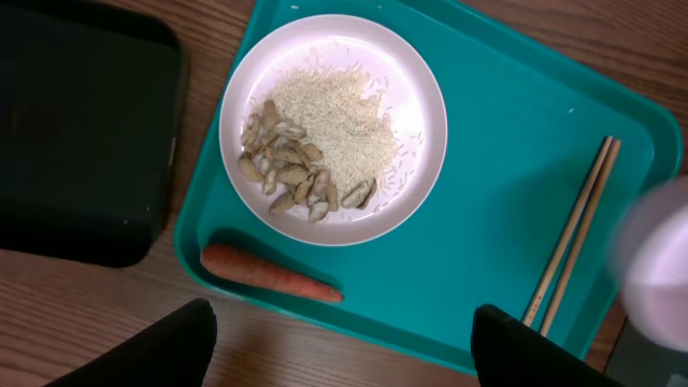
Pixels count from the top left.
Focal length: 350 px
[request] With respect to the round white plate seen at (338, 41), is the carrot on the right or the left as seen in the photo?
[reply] left
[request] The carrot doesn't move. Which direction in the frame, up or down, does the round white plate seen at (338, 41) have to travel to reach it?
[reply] down
